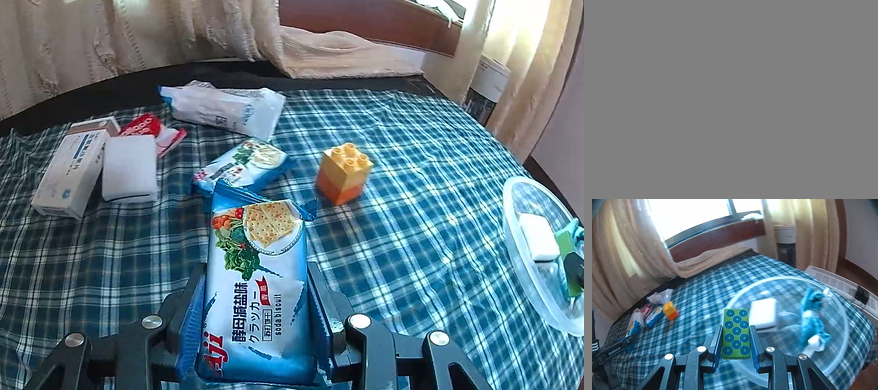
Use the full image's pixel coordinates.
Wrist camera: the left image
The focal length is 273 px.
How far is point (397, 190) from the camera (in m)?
0.249
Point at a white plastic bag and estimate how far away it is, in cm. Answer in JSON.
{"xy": [226, 107], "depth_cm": 27.2}
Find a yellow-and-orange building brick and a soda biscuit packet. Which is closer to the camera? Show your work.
Yellow-and-orange building brick: pixel (345, 173), depth ≈ 20.6 cm
Soda biscuit packet: pixel (256, 286), depth ≈ 10.3 cm
Depths: 10.3 < 20.6
Answer: soda biscuit packet
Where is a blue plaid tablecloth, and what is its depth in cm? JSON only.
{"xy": [36, 286], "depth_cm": 15.7}
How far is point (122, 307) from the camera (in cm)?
15.9
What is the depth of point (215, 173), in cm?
21.9
